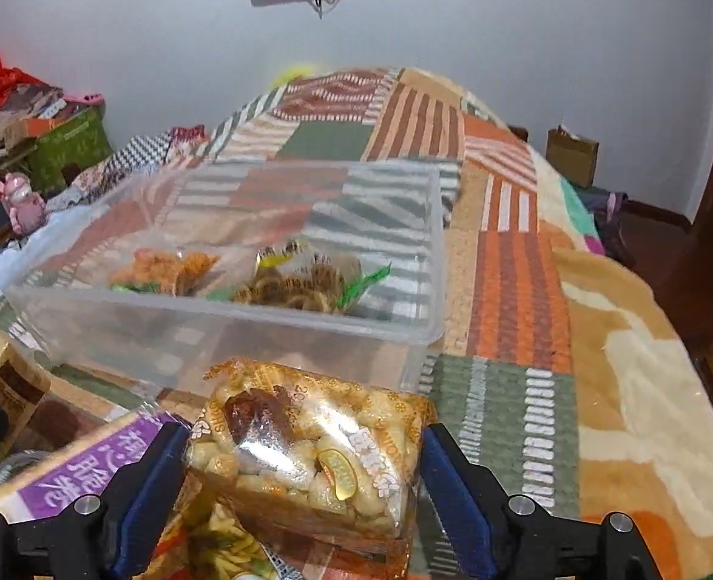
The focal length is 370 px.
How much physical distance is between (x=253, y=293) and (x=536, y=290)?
7.60 inches

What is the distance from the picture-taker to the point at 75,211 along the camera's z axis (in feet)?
2.52

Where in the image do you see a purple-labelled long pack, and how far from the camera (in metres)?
(88, 468), 0.108 metres

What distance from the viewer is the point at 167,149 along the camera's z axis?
913 mm

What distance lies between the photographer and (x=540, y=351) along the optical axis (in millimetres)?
207

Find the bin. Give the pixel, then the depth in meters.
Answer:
[221, 310], 0.137 meters

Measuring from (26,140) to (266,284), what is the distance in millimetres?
1607

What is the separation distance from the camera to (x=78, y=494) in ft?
0.32

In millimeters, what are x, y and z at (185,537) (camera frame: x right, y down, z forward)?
(-52, 77, 90)

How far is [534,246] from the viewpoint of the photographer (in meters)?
0.30

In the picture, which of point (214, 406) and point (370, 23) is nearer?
point (214, 406)

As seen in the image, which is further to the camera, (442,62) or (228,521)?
(442,62)

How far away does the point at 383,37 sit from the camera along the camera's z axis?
1240mm

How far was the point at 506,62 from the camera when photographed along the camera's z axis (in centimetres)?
125.1

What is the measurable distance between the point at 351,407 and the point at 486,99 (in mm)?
1624

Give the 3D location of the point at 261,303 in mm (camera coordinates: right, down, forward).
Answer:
(-47, 7, 183)

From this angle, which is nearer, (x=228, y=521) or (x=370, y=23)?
(x=228, y=521)

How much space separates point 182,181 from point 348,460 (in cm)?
26.4

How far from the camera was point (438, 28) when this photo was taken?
3.916 ft
